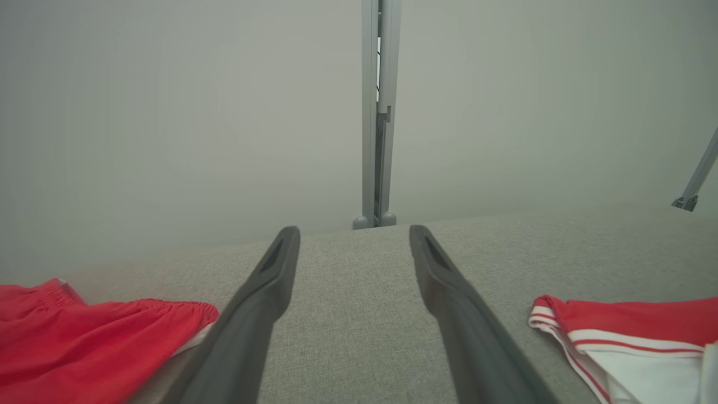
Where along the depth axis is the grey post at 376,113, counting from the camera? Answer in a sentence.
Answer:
It's about 23.8 in away.
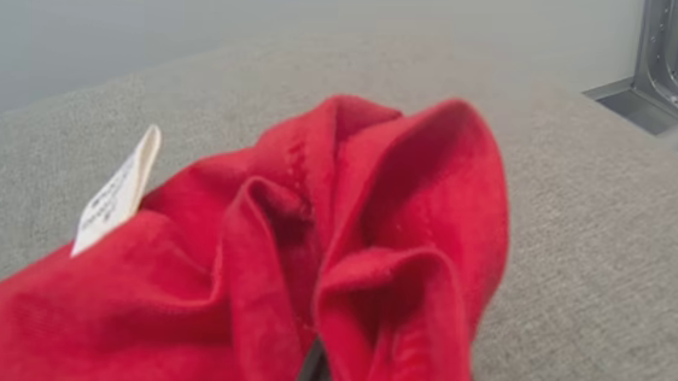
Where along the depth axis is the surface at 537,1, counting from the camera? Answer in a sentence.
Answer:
It's about 28.7 in away.
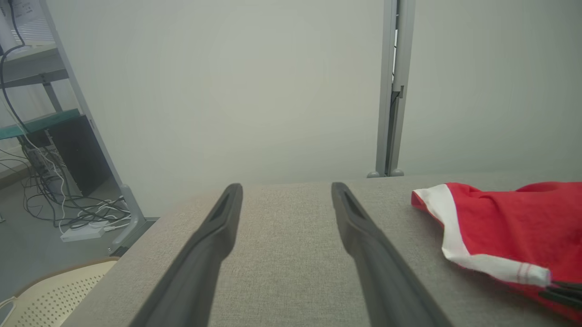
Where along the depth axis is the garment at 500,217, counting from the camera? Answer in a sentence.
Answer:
It's about 9.1 in away.
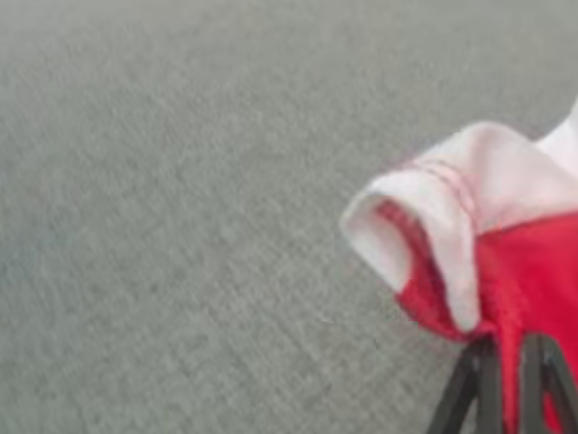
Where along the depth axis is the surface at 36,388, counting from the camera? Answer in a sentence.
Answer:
It's about 7.4 in away.
